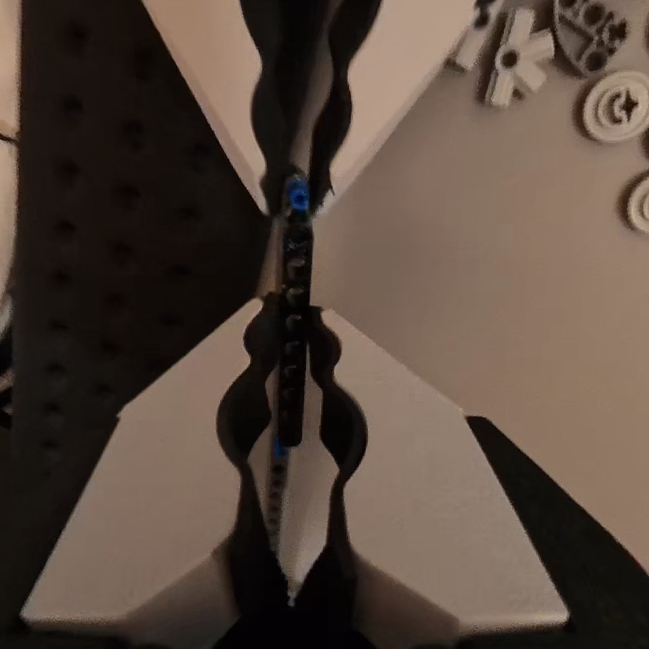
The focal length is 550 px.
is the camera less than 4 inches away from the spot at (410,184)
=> no
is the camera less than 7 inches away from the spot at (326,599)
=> yes
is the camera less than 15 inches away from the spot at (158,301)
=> yes
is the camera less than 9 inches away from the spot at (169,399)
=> yes
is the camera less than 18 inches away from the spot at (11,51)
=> yes
